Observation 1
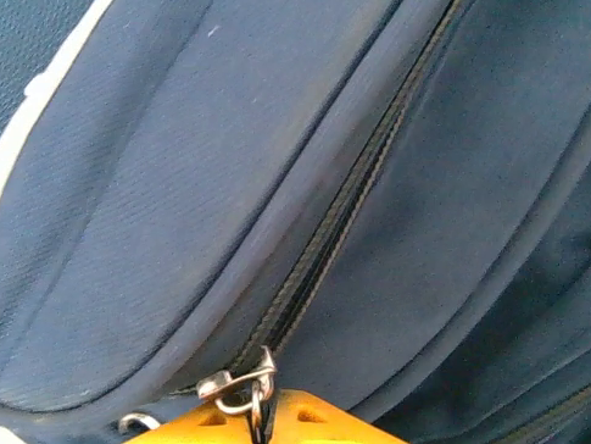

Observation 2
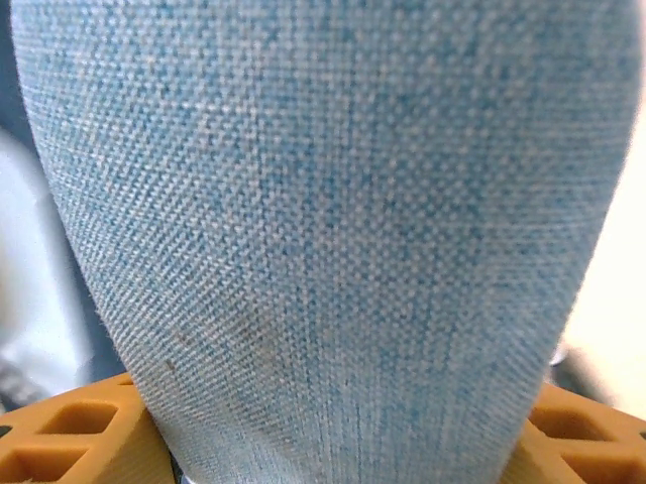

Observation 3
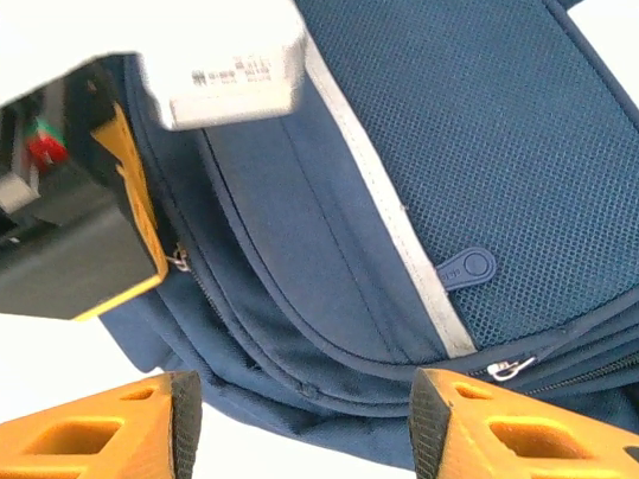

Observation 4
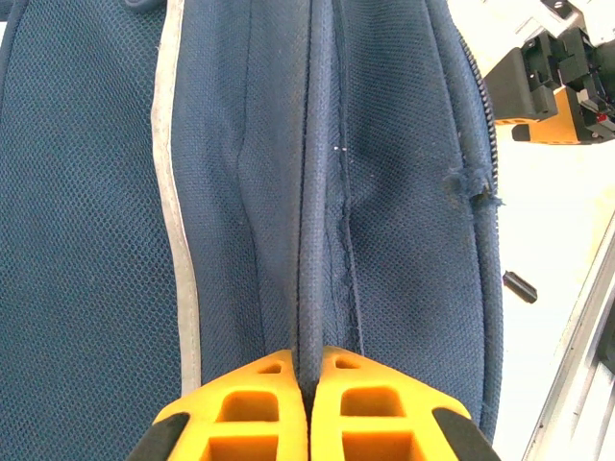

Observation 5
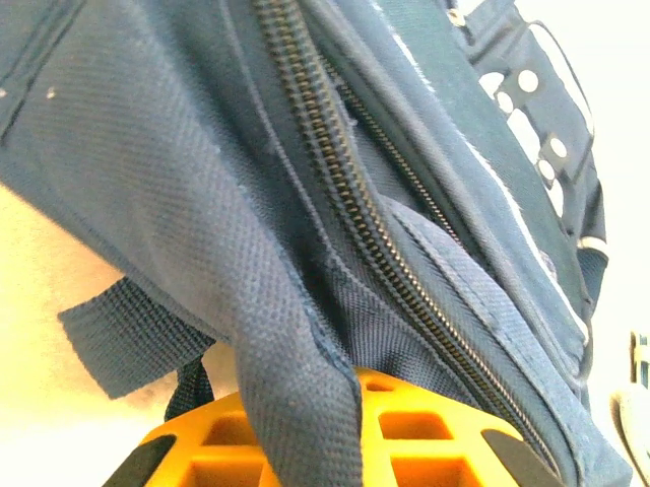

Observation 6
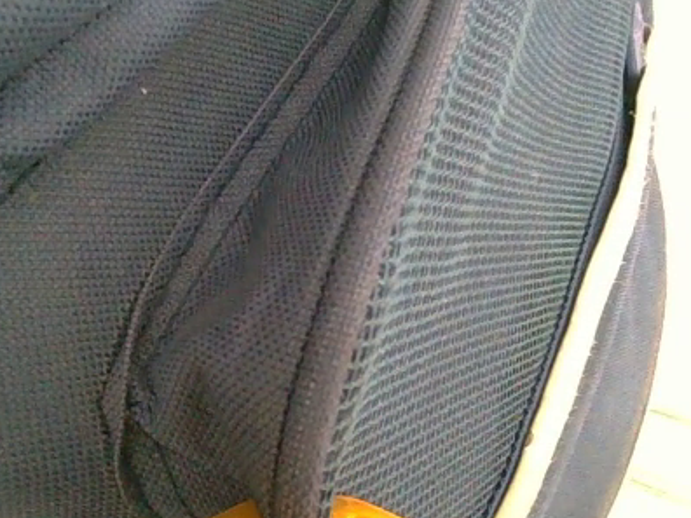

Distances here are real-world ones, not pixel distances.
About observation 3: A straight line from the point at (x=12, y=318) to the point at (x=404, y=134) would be 0.249 m long.
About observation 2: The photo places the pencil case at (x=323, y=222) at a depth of 0.047 m.
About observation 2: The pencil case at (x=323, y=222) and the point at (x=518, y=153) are 0.023 m apart.
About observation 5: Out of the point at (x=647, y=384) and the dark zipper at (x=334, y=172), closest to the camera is the dark zipper at (x=334, y=172).
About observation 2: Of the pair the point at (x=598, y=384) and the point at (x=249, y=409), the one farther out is the point at (x=598, y=384).
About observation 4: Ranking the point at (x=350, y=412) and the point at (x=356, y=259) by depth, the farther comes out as the point at (x=356, y=259).
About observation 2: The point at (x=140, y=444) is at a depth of 0.062 m.
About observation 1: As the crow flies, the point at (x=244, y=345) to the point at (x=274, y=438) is 0.019 m.
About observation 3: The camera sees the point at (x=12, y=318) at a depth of 0.268 m.
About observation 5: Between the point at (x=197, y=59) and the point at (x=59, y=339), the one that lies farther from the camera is the point at (x=59, y=339).
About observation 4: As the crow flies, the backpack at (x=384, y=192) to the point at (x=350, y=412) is 0.057 m.
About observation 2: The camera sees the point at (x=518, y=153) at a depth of 0.042 m.
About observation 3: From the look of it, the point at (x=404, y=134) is 0.171 m from the camera.
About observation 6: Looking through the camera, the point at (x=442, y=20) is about 0.091 m away.
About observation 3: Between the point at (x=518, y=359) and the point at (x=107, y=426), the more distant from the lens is the point at (x=518, y=359).
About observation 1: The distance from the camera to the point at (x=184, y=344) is 0.079 m.
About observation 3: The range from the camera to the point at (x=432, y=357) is 0.152 m.
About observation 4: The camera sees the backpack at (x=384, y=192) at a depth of 0.104 m.
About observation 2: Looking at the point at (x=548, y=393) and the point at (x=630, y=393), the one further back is the point at (x=630, y=393).
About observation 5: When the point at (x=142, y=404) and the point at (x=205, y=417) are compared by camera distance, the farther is the point at (x=142, y=404).
